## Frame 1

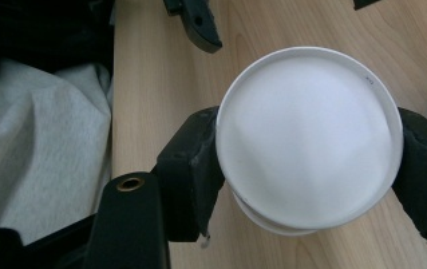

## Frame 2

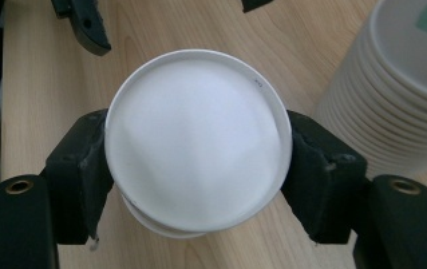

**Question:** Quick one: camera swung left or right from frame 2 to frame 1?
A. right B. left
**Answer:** B.

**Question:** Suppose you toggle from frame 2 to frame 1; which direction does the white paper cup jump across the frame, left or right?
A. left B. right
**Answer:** B.

